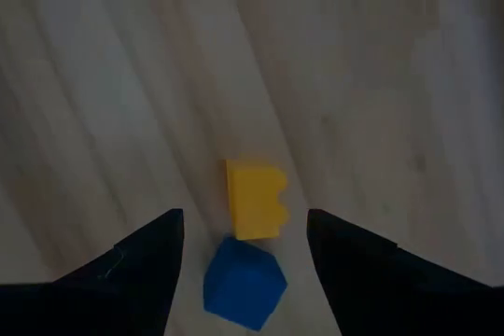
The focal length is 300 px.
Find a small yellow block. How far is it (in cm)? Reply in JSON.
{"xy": [257, 181], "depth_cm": 13.0}
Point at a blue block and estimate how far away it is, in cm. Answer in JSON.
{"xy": [245, 279], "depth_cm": 13.9}
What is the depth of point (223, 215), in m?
0.16
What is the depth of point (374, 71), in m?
0.15
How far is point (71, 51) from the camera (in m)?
0.14
